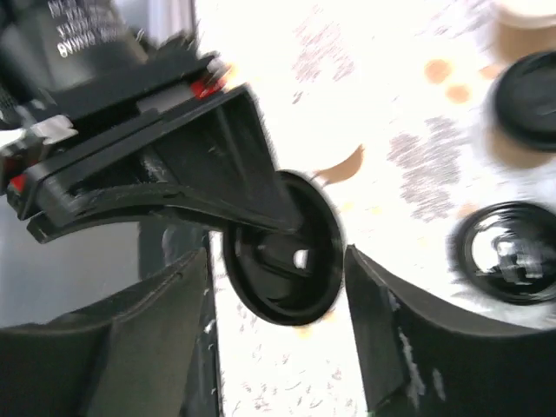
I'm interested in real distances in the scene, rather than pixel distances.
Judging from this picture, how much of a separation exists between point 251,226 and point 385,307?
104 millimetres

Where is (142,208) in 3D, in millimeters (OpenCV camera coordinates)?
(-62, -2, 154)

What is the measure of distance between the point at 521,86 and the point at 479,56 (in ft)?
0.497

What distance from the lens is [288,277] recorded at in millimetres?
192

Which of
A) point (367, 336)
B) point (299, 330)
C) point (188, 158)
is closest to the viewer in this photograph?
point (367, 336)

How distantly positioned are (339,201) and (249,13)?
361mm

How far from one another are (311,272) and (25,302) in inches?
25.42

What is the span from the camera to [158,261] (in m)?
0.511

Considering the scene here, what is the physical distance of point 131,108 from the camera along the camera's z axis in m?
0.131

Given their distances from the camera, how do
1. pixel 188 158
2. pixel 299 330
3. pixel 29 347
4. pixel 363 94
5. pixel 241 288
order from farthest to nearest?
pixel 363 94 > pixel 299 330 > pixel 241 288 > pixel 188 158 > pixel 29 347

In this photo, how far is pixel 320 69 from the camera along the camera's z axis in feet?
1.573

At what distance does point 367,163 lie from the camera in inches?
16.62

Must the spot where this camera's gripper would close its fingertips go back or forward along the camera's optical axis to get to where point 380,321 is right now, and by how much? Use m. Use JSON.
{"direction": "back", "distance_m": 0.051}

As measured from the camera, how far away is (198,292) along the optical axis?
13.5 centimetres

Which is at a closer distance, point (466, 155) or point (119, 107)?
point (119, 107)

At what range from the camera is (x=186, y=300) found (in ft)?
0.384

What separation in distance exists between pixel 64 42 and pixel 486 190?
38.9cm

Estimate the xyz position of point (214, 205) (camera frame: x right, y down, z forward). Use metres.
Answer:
(-0.028, -0.003, 0.150)

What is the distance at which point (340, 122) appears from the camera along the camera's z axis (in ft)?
1.471

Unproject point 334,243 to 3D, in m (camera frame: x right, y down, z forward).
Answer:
(0.032, 0.018, 0.195)

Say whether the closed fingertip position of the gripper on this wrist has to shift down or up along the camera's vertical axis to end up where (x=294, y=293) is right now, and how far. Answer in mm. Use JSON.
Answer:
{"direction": "down", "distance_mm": 26}

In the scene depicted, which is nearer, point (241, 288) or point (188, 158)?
point (188, 158)

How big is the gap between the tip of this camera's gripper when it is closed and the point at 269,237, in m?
0.043

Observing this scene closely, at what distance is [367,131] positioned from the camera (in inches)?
16.96

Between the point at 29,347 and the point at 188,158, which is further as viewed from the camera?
the point at 188,158

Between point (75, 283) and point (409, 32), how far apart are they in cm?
63.9

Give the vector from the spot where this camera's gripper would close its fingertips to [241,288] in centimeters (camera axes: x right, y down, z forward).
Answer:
(-1.8, 2.1, 2.9)
